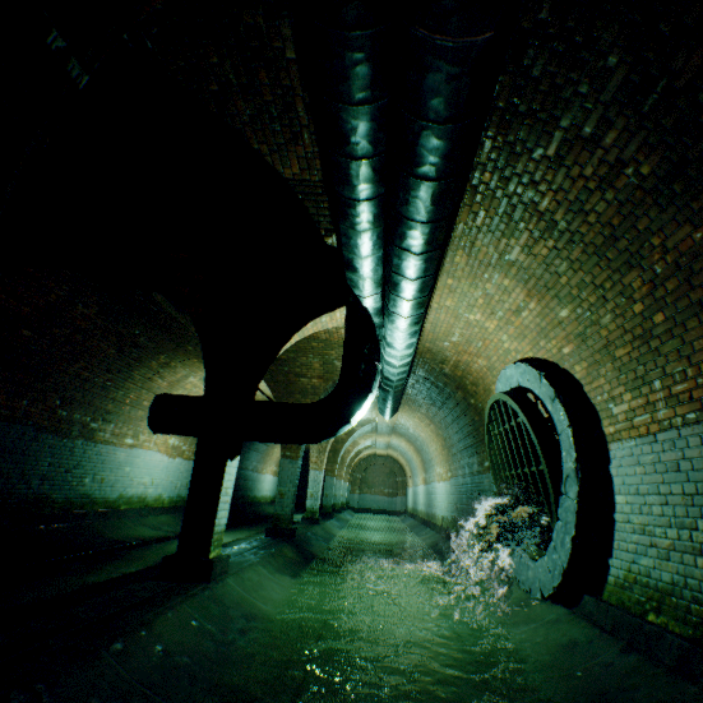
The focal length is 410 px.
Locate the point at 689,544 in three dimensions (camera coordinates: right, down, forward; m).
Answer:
(2.79, 1.58, 3.20)

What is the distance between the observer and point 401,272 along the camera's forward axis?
444cm

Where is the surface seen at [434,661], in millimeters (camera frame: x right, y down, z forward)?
(885, 3276, 4251)

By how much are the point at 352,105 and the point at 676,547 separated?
4.44 m

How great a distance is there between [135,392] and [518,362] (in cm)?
994

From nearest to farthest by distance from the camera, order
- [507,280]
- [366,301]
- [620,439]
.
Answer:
1. [620,439]
2. [507,280]
3. [366,301]

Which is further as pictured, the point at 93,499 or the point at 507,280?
the point at 93,499

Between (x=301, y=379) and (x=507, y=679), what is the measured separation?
7560 millimetres

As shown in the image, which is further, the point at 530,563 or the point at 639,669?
the point at 530,563

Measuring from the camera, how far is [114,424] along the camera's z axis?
11.0 metres

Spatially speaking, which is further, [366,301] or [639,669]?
[366,301]

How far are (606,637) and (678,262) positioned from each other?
3620mm

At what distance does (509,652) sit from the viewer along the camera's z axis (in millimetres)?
4212

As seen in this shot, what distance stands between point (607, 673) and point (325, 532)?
1106cm

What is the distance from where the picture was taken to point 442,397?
11.5 m

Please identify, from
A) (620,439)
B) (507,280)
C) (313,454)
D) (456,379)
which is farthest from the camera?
(313,454)

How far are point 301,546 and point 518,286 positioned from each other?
296 inches

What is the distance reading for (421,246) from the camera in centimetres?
388

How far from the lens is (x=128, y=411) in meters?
11.4

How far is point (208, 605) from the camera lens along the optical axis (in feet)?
14.1

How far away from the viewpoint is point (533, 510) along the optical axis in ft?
19.3

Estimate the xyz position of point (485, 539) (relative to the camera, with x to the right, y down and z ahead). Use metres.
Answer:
(3.09, 4.30, 9.18)

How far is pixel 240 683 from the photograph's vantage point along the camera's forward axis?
319 centimetres
